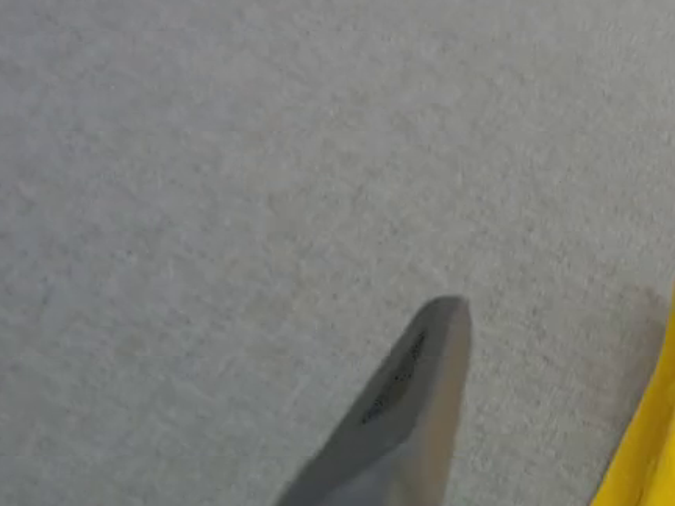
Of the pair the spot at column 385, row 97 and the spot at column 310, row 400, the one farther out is the spot at column 385, row 97.
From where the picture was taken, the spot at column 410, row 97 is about 10.0 in away.
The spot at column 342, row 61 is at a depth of 10.1 in.
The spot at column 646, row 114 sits 10.5 in from the camera.
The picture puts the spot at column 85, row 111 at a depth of 9.4 in.
